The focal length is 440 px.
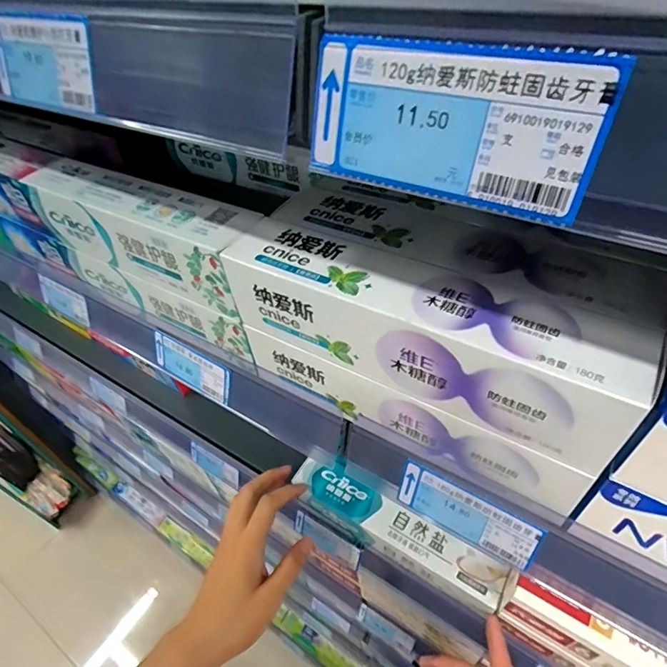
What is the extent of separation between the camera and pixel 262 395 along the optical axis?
33.1cm

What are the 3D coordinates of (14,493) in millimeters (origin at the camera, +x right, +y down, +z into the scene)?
(-1254, 628, 1721)

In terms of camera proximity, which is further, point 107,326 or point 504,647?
point 107,326

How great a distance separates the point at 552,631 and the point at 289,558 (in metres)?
0.215

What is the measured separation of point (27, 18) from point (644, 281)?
0.308 meters

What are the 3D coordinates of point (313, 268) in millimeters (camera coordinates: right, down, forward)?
(-11, -34, 228)

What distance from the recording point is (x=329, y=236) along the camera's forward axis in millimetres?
246

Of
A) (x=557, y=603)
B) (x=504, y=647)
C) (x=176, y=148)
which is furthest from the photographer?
(x=176, y=148)

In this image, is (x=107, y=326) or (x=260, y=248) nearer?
(x=260, y=248)

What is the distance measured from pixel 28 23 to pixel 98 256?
0.575 feet

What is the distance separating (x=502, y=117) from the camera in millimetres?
114

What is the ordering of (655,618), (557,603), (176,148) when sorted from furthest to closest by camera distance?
(176,148), (557,603), (655,618)

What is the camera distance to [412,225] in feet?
0.813

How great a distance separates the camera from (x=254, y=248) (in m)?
0.242

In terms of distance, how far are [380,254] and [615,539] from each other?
182 millimetres

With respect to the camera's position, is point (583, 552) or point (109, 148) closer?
point (583, 552)

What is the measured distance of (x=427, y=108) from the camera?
123 mm

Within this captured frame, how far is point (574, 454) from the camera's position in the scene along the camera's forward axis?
193 mm

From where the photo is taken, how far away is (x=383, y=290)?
0.691 ft

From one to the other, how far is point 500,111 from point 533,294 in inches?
4.23

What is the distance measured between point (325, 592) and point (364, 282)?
2.487 ft

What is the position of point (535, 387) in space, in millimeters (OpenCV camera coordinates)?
(83, 22, 178)

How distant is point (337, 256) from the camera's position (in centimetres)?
23.2
